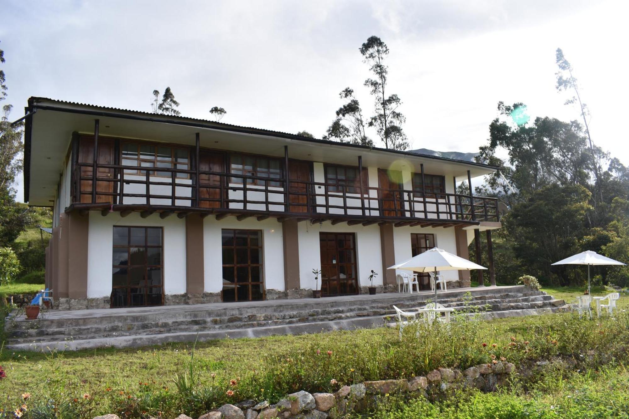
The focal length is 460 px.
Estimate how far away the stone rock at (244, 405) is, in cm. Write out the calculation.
Endpoints: (235, 405), (255, 401)
Actual size ≈ 22.1 cm
Size in pixels = √((255 − 235)² + (405 − 401)²) = 20 px
Depth = focal length × actual size ÷ size in pixels = 460 × 22.1 ÷ 20 = 508.3 cm
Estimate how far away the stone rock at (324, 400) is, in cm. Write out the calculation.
Endpoints: (315, 401), (335, 401)
Actual size ≈ 23.1 cm
Size in pixels = 335 − 315 = 20 px
Depth = focal length × actual size ÷ size in pixels = 460 × 23.1 ÷ 20 = 531.3 cm
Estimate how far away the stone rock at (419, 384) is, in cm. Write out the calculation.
Endpoints: (407, 384), (428, 384)
Actual size ≈ 25.5 cm
Size in pixels = 428 − 407 = 21 px
Depth = focal length × actual size ÷ size in pixels = 460 × 25.5 ÷ 21 = 558.6 cm
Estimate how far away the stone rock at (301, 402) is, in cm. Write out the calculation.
Endpoints: (290, 409), (315, 402)
Actual size ≈ 29.0 cm
Size in pixels = √((315 − 290)² + (409 − 402)²) = 26 px
Depth = focal length × actual size ÷ size in pixels = 460 × 29.0 ÷ 26 = 513.1 cm
